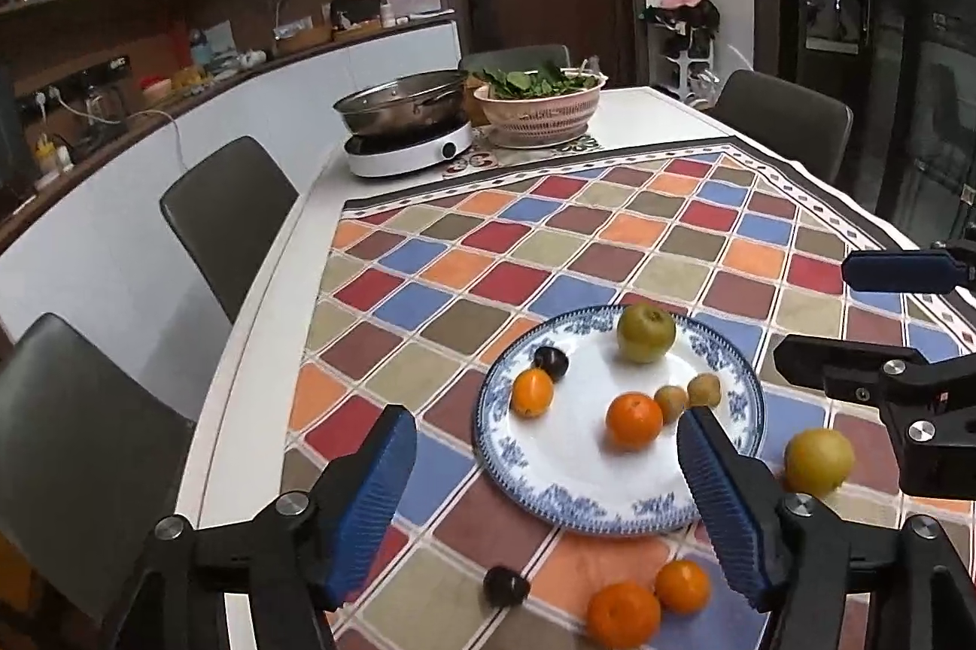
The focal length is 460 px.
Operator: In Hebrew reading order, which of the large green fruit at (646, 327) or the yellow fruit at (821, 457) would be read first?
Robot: the yellow fruit
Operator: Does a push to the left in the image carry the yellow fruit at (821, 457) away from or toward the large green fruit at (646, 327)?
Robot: toward
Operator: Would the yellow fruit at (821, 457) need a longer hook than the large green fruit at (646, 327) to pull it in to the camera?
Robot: no
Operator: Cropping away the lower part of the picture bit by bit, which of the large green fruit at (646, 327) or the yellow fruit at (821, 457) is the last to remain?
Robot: the large green fruit
